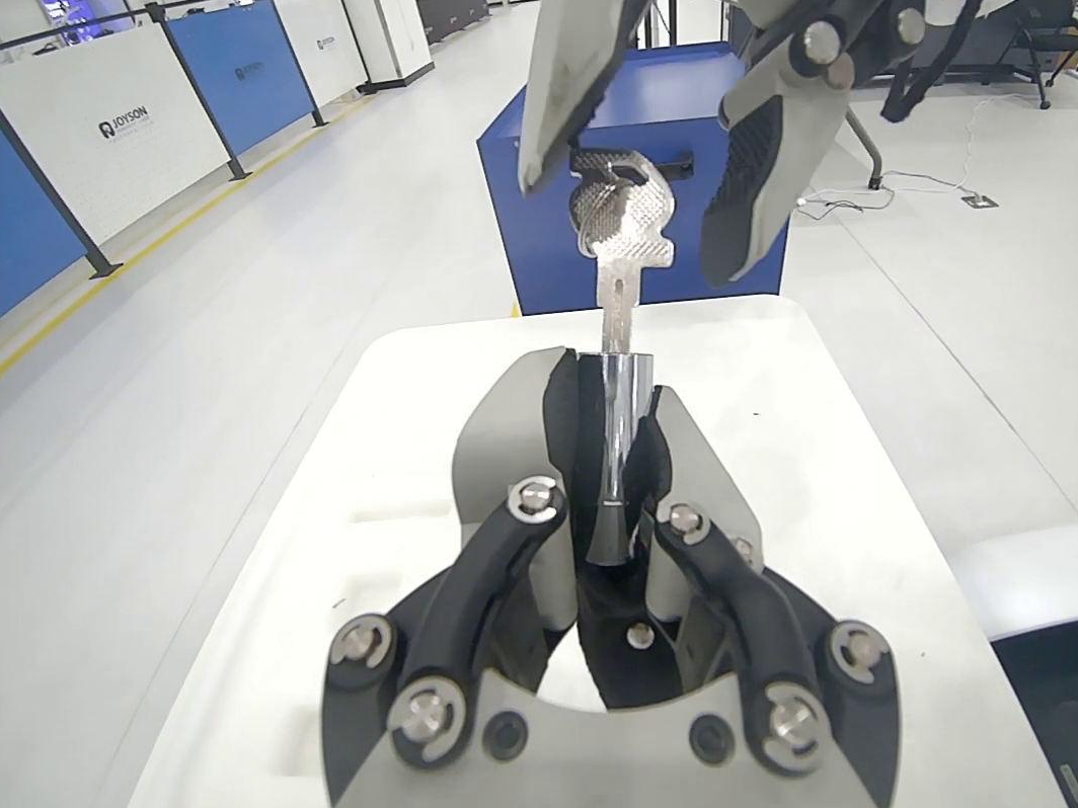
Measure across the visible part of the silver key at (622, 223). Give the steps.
Real size ≈ 4.9 cm
Endpoints: (622, 151), (622, 352)
Size in the image = 352 − 151 = 201 px
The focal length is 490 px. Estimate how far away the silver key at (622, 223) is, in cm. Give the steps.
Distance = focal length × real size ÷ size in the image = 490 × 4.9 ÷ 201 = 11.9 cm
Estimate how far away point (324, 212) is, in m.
2.768
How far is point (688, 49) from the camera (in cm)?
100.3
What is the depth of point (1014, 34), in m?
3.280
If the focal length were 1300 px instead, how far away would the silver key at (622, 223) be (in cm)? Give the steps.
Distance = focal length × real size ÷ size in the image = 1300 × 4.9 ÷ 201 = 31.7 cm
